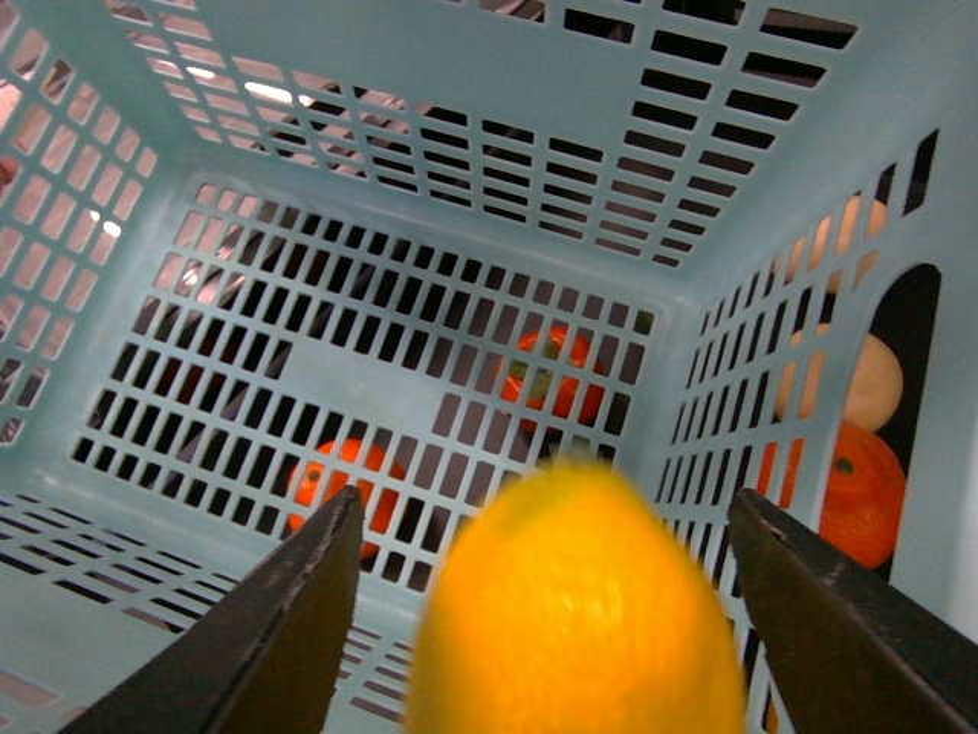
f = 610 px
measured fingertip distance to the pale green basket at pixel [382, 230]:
11.3 inches
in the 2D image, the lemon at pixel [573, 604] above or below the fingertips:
below
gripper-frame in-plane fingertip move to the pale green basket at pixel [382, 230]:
2.8 inches to the left and 1.4 inches down
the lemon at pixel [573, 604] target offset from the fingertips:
0.2 inches to the right, 0.4 inches down and 0.4 inches back
